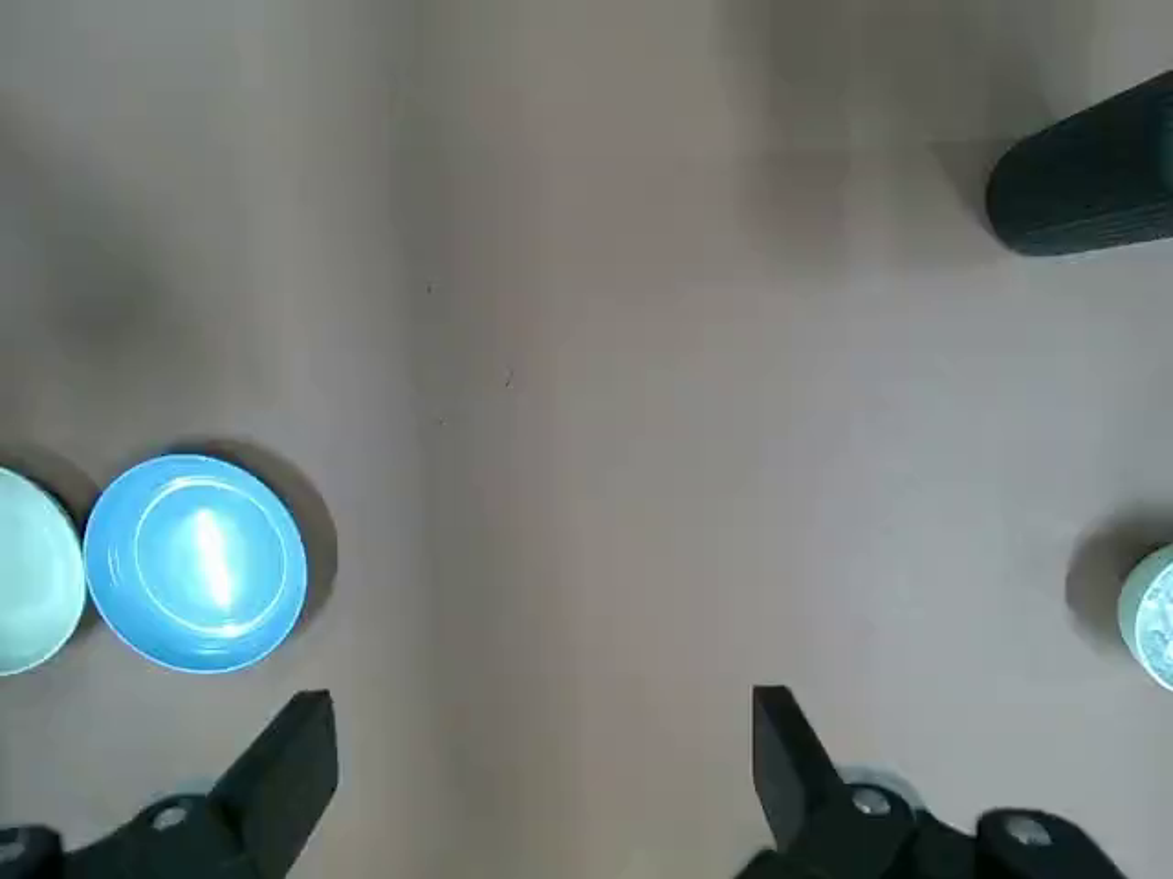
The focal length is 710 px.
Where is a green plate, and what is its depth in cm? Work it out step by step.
Position in the image: (43, 575)
Opposite edges: (43, 491), (43, 661)
Size in pixels = 661 - 491 = 170 px
Physical size: about 16.0 cm
Depth = focal length * physical size / size in pixels = 710 * 16.0 / 170 = 66.8 cm
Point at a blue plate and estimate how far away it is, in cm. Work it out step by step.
Position in the image: (197, 575)
Opposite edges: (114, 482), (277, 645)
Size in pixels = sqrt((277 - 114)^2 + (645 - 482)^2) = 231 px
Physical size: about 20.0 cm
Depth = focal length * physical size / size in pixels = 710 * 20.0 / 231 = 61.5 cm
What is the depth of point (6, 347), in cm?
61.5
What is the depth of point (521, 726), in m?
0.653
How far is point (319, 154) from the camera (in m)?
0.580
